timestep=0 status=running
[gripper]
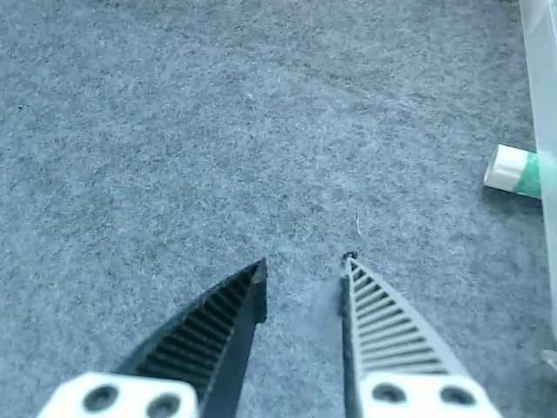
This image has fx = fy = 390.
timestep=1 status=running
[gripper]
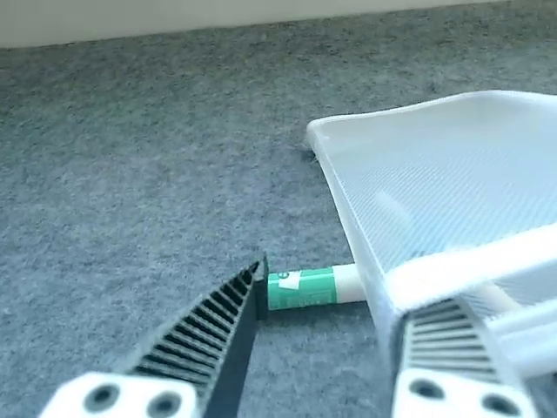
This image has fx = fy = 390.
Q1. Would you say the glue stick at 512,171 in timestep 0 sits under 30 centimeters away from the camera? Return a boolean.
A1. true

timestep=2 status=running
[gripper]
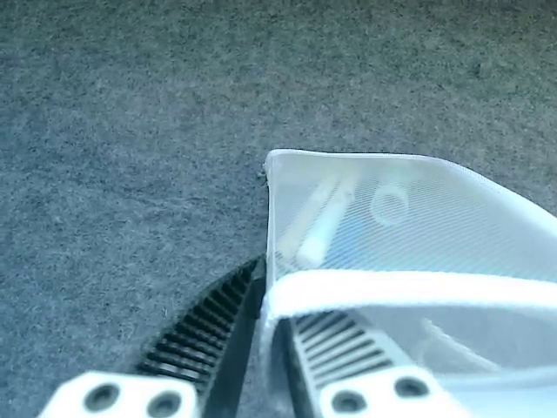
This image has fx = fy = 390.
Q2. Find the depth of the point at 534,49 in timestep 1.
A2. 33.7 centimeters, roughly.

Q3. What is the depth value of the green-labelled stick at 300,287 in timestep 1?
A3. Somewhere near 20.5 centimeters.

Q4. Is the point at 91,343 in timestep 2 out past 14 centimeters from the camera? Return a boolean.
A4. true

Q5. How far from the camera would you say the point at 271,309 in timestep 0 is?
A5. Estimated at 18.9 centimeters.

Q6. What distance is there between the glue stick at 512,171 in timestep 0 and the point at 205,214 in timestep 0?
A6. About 15.0 centimeters.

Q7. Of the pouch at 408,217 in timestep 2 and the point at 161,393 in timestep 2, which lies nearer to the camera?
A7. Should be the point at 161,393 in timestep 2.

